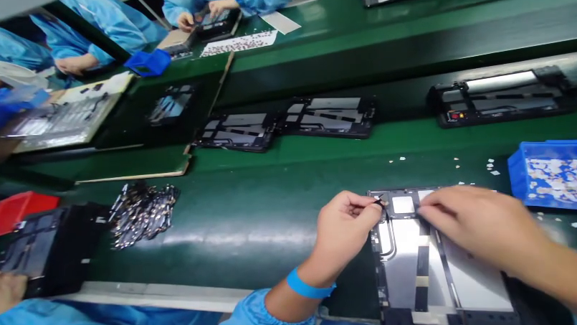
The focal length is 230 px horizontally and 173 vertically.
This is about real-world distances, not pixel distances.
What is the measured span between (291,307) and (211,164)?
1.610 ft

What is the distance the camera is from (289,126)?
60.1 centimetres

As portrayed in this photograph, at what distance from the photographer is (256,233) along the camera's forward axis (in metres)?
0.480

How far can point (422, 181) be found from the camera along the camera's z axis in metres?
0.405

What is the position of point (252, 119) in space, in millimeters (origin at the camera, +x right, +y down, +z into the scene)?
(-93, -154, 677)

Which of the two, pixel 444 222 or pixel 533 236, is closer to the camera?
pixel 533 236

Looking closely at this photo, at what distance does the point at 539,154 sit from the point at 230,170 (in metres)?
0.655

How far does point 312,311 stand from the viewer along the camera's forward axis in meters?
0.286

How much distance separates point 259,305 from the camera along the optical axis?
0.951 feet

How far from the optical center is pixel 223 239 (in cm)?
50.5

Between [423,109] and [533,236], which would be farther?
[423,109]

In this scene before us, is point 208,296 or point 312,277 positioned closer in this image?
point 312,277

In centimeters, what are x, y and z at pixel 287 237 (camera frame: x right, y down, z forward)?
(-0.1, 19.6, 44.3)

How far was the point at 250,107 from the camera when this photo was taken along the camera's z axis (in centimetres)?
70.8

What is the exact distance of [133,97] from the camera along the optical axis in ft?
3.355

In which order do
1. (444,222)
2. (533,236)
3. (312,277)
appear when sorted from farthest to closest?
1. (312,277)
2. (444,222)
3. (533,236)

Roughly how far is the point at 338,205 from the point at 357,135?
291mm

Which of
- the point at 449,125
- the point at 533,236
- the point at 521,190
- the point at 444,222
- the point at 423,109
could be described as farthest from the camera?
the point at 423,109

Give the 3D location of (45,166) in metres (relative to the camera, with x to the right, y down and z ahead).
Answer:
(-0.819, 0.029, 0.945)

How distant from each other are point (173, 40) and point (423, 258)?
4.566 ft

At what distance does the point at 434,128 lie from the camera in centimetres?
46.5

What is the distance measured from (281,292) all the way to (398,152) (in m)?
0.395

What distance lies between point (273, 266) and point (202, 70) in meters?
0.911
